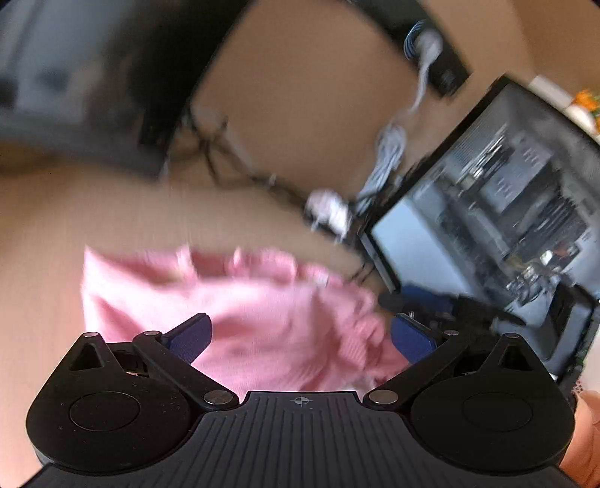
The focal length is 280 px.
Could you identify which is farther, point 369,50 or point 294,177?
point 294,177

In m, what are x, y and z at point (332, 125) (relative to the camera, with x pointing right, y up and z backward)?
(0.046, 0.179, -0.381)

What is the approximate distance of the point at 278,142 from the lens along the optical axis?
37.6cm

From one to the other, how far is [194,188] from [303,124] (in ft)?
0.57

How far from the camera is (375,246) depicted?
44.3 centimetres

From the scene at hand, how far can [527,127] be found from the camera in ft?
0.87

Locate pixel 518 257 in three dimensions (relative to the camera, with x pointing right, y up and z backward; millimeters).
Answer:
(277, -11, -282)

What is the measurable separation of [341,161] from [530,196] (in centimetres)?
29.3

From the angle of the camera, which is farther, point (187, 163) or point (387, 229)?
point (387, 229)

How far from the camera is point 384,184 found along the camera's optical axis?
46.1 centimetres

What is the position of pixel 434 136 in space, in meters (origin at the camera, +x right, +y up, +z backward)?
(0.239, 0.201, -0.436)

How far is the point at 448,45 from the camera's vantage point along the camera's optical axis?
0.29 m

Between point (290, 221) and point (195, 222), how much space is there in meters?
0.15

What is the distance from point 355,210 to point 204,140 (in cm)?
28.1

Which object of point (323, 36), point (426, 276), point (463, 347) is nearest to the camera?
point (463, 347)

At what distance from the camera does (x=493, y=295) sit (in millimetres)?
301

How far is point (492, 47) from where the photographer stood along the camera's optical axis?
0.30m

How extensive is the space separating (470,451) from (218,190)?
1.143 feet

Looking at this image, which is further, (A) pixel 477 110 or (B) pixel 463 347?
(A) pixel 477 110

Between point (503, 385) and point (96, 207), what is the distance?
29.4cm

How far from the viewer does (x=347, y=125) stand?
0.39 m

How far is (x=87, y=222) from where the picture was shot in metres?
0.19

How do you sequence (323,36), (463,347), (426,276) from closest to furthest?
(463,347)
(323,36)
(426,276)
